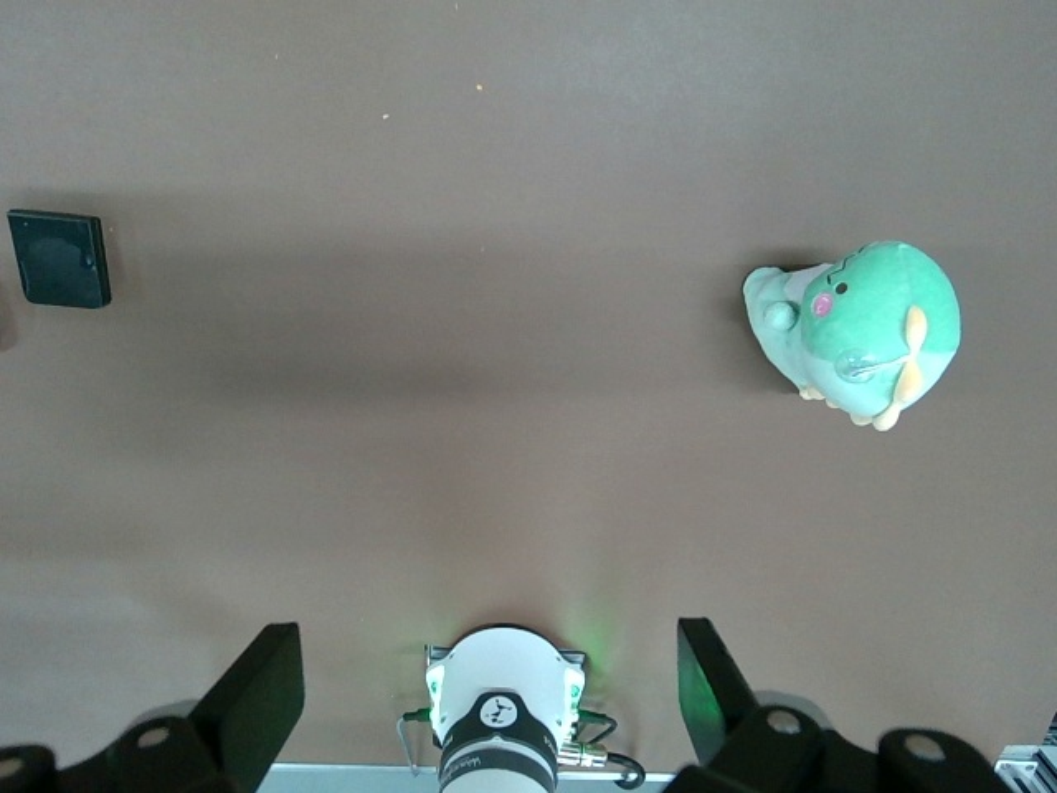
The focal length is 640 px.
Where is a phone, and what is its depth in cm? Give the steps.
Pixel: (60, 260)
Endpoints: (53, 212), (66, 307)
Size in pixels = sqrt((66 - 53)^2 + (307 - 212)^2) = 96 px
Physical size ≈ 8.6 cm
Depth = focal length * physical size / size in pixels = 640 * 8.6 / 96 = 57.3 cm
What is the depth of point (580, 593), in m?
0.724
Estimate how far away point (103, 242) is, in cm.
58.4
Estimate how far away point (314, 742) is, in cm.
82.4
